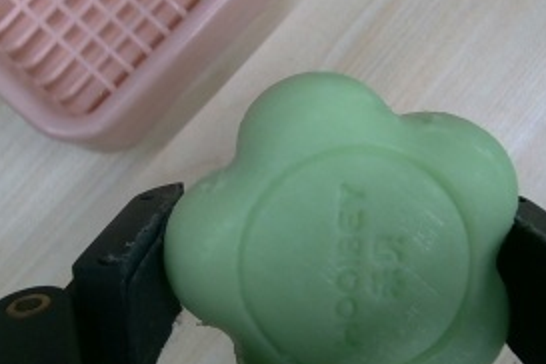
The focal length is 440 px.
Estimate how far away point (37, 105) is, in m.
0.147
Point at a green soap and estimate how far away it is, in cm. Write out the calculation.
Location: (337, 237)
Endpoints: (166, 236), (493, 262)
Apparent size = √((493 − 166)² + (262 − 236)²) = 328 px
True size ≈ 5.8 cm
Depth = focal length × true size / apparent size = 440 × 5.8 / 328 = 7.8 cm
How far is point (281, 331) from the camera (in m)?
0.075
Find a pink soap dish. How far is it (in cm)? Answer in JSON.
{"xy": [89, 27], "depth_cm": 16.4}
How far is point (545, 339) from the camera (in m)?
0.074
